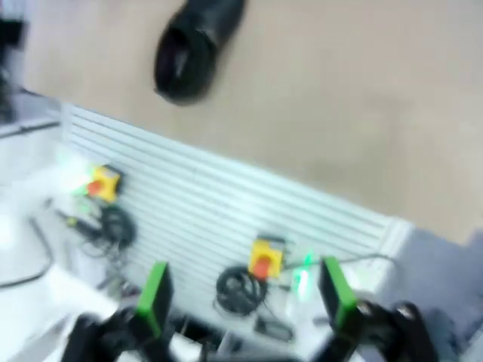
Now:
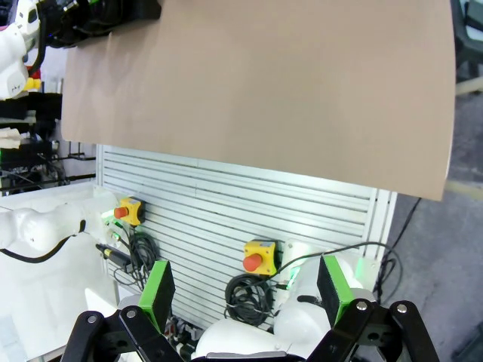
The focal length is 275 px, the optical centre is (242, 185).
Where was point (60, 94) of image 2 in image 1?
[19, 24]
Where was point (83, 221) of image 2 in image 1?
[50, 199]
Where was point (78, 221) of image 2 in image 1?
[44, 196]
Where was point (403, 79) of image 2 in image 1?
[470, 128]
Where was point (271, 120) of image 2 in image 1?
[326, 130]
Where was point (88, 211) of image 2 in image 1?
[55, 183]
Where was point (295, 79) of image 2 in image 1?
[366, 91]
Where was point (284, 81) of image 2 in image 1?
[353, 90]
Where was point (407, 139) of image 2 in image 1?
[455, 186]
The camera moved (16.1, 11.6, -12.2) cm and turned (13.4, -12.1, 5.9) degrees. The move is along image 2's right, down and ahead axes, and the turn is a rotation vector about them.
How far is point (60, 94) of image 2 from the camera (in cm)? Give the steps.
Match in image 1: (19, 24)
Lens distortion: too large to triangulate
Depth by eye ≈ 183.4 cm
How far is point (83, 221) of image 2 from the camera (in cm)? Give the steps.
Match in image 1: (50, 199)
Lens distortion: too large to triangulate
Depth by eye ≈ 82.9 cm
